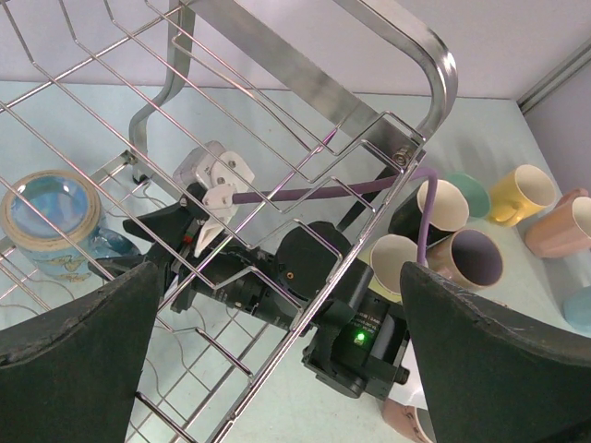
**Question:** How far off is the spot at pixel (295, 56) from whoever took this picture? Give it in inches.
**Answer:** 9.8 in

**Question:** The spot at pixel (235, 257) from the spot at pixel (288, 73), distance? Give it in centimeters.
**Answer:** 15.1 cm

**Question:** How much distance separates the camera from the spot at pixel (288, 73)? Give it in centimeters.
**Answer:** 25.8 cm

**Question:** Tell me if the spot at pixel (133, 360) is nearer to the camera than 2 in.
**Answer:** No

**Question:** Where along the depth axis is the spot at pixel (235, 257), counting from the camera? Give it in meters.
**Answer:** 0.328 m

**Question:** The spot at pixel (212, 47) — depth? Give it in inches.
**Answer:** 23.8 in

